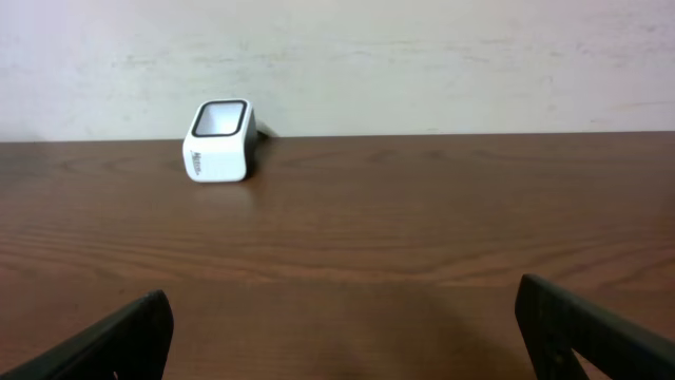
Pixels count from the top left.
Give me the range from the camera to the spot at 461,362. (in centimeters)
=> About 25 centimeters.
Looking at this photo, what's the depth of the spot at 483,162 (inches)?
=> About 20 inches.
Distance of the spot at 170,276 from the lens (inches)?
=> About 13 inches.
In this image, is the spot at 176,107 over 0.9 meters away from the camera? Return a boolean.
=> False
